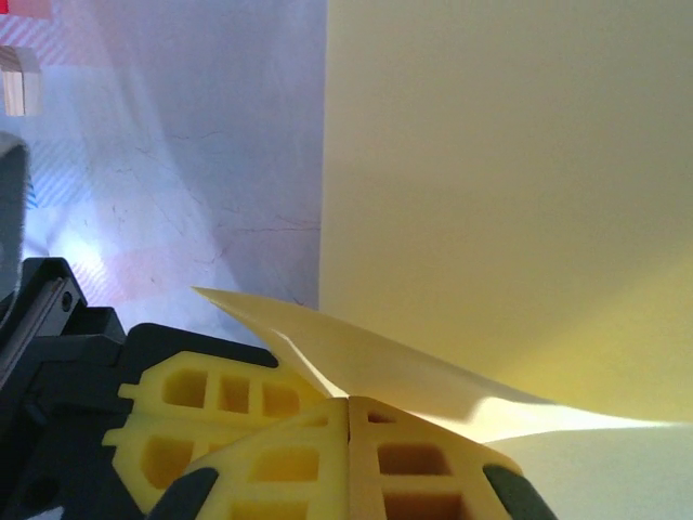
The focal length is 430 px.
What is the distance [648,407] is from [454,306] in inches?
1.39

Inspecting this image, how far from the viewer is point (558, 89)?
63mm

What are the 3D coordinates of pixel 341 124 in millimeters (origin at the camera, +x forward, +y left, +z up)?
(99, 0, 32)

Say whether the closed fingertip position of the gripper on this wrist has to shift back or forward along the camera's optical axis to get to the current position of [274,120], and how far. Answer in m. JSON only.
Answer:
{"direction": "forward", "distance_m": 0.025}

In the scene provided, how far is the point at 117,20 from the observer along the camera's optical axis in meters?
0.185

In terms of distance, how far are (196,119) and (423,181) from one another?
0.332ft

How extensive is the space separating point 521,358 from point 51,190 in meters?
0.461

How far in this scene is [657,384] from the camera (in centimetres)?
6.3

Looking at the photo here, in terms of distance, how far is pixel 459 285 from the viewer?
0.085 m

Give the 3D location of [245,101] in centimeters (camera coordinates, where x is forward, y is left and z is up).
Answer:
(12.6, 2.9, 4.8)

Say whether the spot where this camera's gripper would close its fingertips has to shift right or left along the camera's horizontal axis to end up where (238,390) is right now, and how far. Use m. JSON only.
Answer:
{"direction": "left", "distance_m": 0.028}

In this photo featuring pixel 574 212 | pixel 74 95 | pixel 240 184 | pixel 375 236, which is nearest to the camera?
pixel 574 212

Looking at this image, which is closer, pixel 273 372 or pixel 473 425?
pixel 473 425

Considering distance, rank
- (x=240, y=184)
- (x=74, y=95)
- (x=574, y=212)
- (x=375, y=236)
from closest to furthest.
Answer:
(x=574, y=212) < (x=375, y=236) < (x=240, y=184) < (x=74, y=95)

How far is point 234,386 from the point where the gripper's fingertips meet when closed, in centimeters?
3.4

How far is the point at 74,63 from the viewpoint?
250mm

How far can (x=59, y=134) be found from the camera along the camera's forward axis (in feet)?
1.065

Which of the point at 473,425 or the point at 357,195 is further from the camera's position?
the point at 357,195

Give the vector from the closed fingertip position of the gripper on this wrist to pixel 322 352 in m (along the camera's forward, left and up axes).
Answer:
(0.002, 0.006, 0.015)

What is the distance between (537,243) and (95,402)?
9.5cm

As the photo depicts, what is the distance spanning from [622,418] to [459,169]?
1.95 inches

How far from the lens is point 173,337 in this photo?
0.112 m

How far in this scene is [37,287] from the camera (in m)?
0.117

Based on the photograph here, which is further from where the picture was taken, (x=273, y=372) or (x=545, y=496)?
(x=273, y=372)

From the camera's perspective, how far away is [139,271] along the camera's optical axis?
0.810 ft

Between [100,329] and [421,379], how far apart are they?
4.24 inches

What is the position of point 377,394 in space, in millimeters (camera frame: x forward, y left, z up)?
(86, -7, -27)
